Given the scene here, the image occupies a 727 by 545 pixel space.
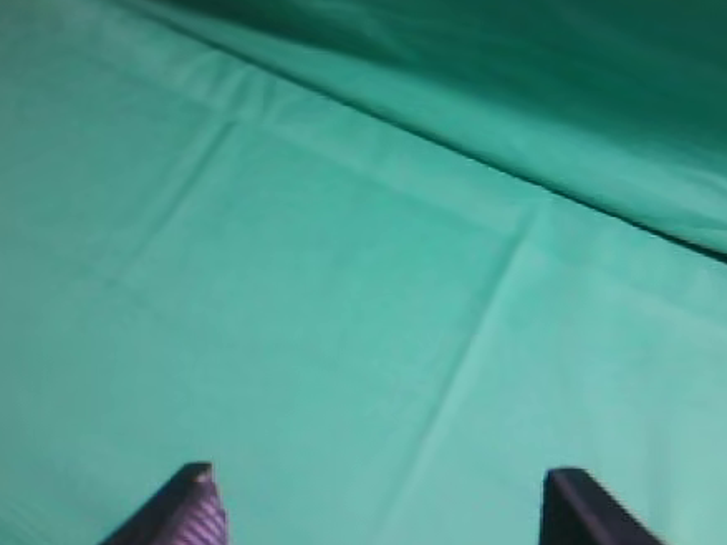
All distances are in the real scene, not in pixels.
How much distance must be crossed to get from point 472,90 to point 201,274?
22.9 centimetres

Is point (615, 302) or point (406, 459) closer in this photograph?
point (406, 459)

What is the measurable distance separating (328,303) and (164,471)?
0.476 feet

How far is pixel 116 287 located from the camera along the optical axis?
0.540m

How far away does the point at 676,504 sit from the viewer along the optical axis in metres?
0.467

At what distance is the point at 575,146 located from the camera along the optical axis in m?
0.563

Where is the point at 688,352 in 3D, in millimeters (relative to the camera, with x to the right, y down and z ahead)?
(209, 51, 519)

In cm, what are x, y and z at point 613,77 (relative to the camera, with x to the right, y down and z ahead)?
(15.6, -12.2, 50.5)

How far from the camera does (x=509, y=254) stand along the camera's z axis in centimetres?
55.5

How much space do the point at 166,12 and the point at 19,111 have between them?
140 mm

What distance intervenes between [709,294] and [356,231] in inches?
9.52

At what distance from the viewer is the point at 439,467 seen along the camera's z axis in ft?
1.546

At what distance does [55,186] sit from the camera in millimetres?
583

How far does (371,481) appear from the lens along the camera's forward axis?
0.464 metres

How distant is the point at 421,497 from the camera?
457 millimetres

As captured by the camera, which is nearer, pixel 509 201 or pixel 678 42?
pixel 678 42

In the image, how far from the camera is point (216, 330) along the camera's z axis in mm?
523

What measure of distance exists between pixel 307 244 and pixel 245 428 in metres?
0.137

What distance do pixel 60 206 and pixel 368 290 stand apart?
0.735 ft

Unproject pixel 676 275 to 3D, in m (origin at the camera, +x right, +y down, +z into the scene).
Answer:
(0.213, 0.002, 0.548)
